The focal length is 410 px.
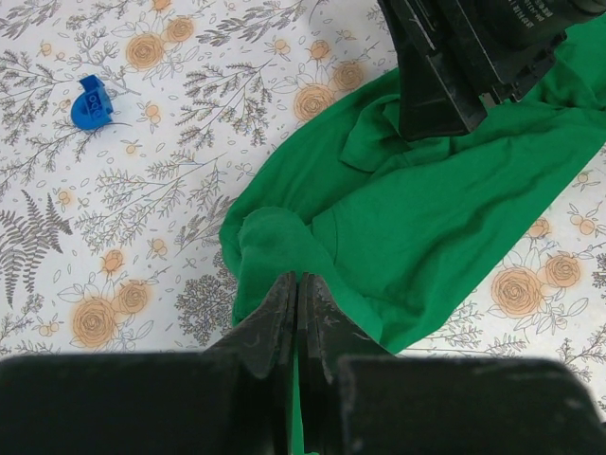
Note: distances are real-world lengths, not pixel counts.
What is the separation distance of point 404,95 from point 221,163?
179mm

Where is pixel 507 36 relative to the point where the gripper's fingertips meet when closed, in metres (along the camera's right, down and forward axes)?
(0.106, -0.119, 0.059)

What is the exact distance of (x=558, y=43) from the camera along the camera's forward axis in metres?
0.24

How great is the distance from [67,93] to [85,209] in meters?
0.12

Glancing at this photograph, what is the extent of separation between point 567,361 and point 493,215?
12.9cm

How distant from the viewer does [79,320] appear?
364 mm

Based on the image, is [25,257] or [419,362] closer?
[419,362]

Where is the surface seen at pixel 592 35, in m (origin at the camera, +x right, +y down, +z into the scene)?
(0.247, -0.164, 0.341)

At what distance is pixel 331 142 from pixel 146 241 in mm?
189

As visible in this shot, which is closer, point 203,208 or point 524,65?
point 524,65

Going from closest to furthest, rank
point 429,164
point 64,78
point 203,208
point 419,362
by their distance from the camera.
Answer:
point 419,362 < point 429,164 < point 203,208 < point 64,78

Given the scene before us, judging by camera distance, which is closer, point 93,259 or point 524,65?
point 524,65

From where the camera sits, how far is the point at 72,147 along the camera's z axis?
39.6cm

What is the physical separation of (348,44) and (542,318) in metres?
0.29

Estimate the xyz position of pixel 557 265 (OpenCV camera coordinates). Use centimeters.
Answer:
(20.7, 3.1, 32.6)

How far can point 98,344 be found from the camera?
14.11 inches

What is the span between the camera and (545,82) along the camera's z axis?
32.4cm

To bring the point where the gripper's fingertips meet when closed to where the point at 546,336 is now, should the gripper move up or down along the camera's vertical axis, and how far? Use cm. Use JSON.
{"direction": "down", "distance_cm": 6.6}

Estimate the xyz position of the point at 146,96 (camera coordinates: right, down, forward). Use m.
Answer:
(-0.152, -0.127, 0.396)

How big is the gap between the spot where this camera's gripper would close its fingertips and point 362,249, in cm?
17.3

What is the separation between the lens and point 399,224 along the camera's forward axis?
1.049ft

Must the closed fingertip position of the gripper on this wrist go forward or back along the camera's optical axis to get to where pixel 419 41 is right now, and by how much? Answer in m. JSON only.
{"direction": "forward", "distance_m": 0.071}

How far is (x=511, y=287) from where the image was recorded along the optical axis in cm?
32.7

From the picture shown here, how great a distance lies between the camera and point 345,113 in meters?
0.36

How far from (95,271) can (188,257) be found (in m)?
0.09

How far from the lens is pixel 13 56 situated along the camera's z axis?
423 mm

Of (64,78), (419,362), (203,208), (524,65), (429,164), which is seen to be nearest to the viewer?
(419,362)
